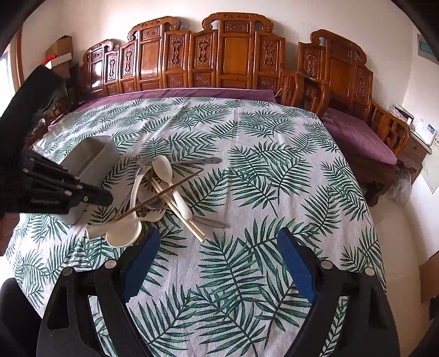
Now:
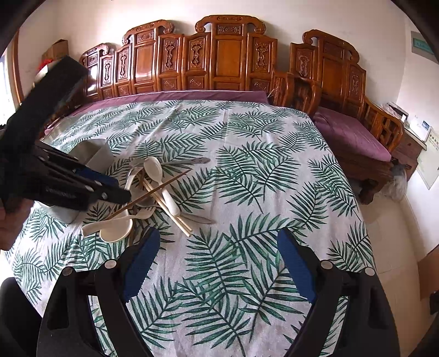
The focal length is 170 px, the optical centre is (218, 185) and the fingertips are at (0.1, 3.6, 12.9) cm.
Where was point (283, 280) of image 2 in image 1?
[295, 286]
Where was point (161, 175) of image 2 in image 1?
[171, 175]
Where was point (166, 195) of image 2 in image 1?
[177, 196]
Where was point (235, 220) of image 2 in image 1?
[249, 224]
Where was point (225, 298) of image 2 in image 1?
[240, 305]
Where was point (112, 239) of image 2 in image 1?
[119, 243]
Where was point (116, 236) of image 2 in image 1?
[123, 240]
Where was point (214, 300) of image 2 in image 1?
[230, 308]
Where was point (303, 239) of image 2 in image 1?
[318, 244]
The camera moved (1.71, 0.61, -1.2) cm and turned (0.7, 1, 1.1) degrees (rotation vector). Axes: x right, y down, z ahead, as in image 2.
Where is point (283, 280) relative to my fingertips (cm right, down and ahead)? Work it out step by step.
Same point in image 1: (295, 286)
Lens distortion: too large to triangulate
Estimated depth ≈ 18.0 cm
Right of the camera ≈ 8.3 cm
Down from the camera ≈ 12.1 cm
Offset = (right, down, depth) − fingertips = (8.3, 12.1, 18.0) − (0.1, 3.6, 12.9) = (8.2, 8.5, 5.1) cm
Between the fingers? no
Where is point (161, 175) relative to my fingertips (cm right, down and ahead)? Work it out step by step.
Same point in image 1: (171, 175)
Lens distortion: small
With the camera's turn undone = (171, 175) rotated by (-0.7, -1, -1.1) degrees = (168, 178)
Disparity in x = 168 − 161 = 7 px, too small to triangulate
Estimated depth ≈ 29.9 cm
Right of the camera ≈ -10.5 cm
Down from the camera ≈ -1.9 cm
Offset = (right, down, depth) − fingertips = (-10.5, -1.9, 29.9) − (0.1, 3.6, 12.9) = (-10.6, -5.5, 17.0) cm
Between the fingers? no
